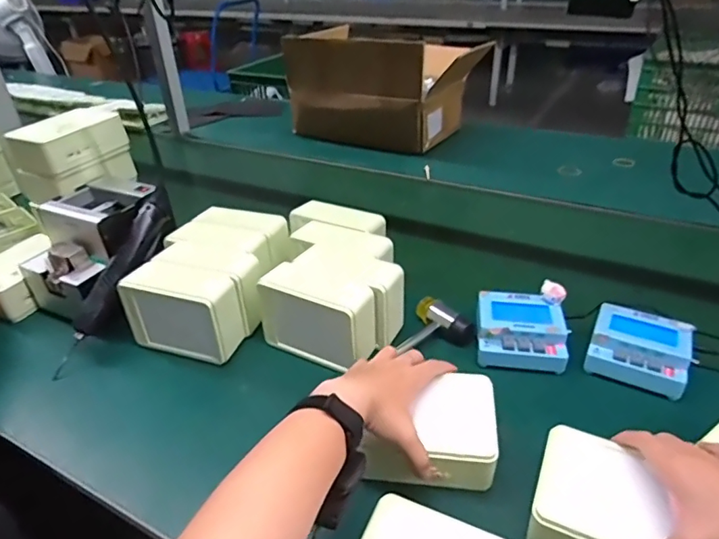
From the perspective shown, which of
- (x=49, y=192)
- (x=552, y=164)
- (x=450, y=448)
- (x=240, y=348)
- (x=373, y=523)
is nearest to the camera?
(x=373, y=523)

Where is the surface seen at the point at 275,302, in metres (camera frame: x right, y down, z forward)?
(-0.104, 0.041, 0.621)

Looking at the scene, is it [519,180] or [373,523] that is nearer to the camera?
[373,523]

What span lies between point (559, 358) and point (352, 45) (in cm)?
91.0

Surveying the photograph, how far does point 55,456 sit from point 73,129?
472 millimetres

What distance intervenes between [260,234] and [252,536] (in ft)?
1.50

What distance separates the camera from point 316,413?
386mm

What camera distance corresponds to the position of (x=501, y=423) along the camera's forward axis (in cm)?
58.3

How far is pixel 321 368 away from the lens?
0.62m

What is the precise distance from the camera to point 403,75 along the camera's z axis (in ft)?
3.82

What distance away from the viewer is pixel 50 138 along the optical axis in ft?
2.40

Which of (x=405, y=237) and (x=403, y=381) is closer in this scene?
(x=403, y=381)

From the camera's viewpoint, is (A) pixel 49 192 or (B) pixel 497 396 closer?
(B) pixel 497 396

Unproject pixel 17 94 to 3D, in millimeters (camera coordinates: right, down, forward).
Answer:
(-1112, -571, 1634)

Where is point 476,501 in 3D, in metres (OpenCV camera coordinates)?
(0.114, 0.226, 0.489)

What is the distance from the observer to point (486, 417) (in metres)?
0.50

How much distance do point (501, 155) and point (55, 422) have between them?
0.98 m

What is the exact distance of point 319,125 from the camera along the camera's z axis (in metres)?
1.32

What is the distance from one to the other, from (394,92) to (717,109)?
1212mm

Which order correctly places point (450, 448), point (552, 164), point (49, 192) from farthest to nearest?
point (552, 164) → point (49, 192) → point (450, 448)

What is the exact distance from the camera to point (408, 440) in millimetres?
449

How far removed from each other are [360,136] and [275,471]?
1043 millimetres

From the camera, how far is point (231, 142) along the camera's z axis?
54.22 inches
